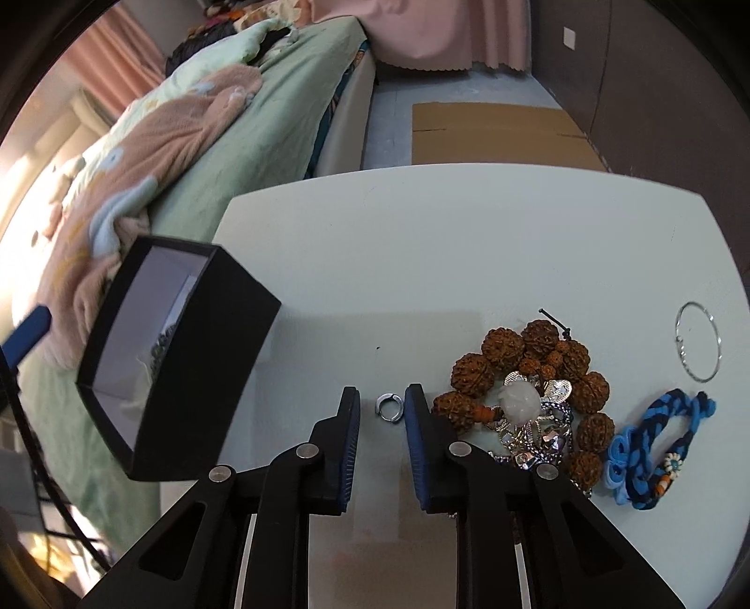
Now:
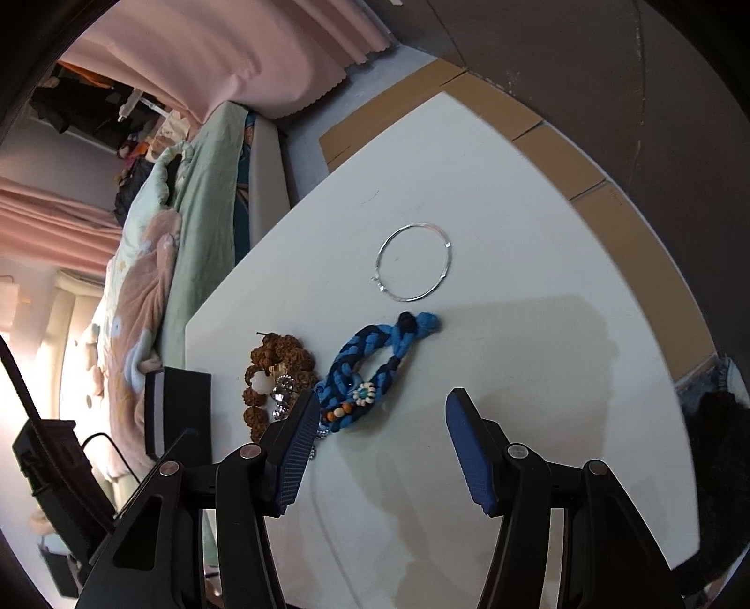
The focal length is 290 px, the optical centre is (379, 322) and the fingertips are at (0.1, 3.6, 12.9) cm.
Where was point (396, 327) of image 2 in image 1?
[696, 403]
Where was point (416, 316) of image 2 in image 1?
[708, 400]
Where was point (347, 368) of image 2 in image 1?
[659, 430]
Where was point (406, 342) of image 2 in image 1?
[700, 420]
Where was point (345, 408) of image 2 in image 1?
[666, 481]
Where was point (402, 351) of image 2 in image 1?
[696, 428]
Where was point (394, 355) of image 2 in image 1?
[691, 430]
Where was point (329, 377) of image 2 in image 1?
[634, 436]
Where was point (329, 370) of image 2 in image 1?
[637, 427]
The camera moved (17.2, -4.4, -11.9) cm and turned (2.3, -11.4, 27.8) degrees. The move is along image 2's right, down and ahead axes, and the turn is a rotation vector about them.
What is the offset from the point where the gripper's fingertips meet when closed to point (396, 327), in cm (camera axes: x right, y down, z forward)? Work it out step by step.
In image 1: (696, 403)
Lens distortion: too large to triangulate
Estimated depth ≈ 15.8 cm
Right of the camera = (x - centre x) · depth / focal length = (396 - 379) · 15.8 / 290 = 0.9 cm
Down from the camera = (y - centre y) · depth / focal length = (327 - 322) · 15.8 / 290 = 0.3 cm
From the fingertips = (right, down, depth) - fingertips = (0.9, 0.3, 15.8) - (0.1, 3.6, 12.9) = (0.8, -3.3, 2.9) cm
Between the fingers? no
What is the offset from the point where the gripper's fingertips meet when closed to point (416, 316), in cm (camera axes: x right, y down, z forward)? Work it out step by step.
In image 1: (708, 400)
Lens distortion: too large to triangulate
Estimated depth ≈ 15.5 cm
Right of the camera = (x - centre x) · depth / focal length = (416 - 379) · 15.5 / 290 = 2.0 cm
Down from the camera = (y - centre y) · depth / focal length = (316 - 322) · 15.5 / 290 = -0.3 cm
From the fingertips = (right, down, depth) - fingertips = (2.0, -0.3, 15.5) - (0.1, 3.6, 12.9) = (1.9, -3.9, 2.6) cm
Between the fingers? no
